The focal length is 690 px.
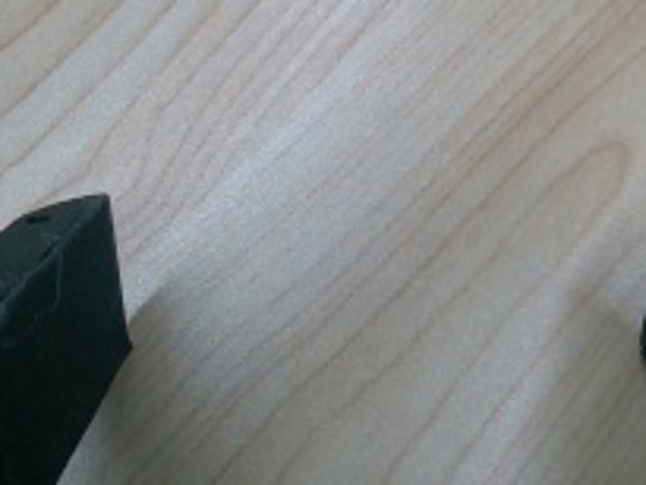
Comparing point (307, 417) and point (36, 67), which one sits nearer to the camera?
point (307, 417)

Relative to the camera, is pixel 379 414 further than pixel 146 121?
No

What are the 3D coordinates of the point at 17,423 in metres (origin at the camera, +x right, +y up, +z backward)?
(-0.031, -0.019, -0.071)

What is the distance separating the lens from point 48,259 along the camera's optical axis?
77 millimetres

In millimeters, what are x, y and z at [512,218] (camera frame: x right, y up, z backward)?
(31, 4, -112)

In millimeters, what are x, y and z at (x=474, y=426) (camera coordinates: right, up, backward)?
(22, -27, -98)

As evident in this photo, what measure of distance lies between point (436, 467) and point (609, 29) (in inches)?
3.45

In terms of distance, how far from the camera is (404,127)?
4.71 inches

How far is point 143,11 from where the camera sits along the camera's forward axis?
13.1cm

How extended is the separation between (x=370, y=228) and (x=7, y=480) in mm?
64

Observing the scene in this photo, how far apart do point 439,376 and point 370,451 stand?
0.015 m

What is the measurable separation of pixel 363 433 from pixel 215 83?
0.218ft

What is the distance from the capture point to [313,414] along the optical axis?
0.100 metres

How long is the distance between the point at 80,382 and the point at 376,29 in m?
0.082

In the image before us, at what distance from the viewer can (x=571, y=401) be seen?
10.0 centimetres

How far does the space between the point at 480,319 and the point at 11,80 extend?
92 mm

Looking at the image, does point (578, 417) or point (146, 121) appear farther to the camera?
point (146, 121)

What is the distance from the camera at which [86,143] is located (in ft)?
0.392

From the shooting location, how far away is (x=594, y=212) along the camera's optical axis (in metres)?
0.113

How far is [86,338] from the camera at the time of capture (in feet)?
0.281

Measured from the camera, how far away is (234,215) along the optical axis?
11.3 cm
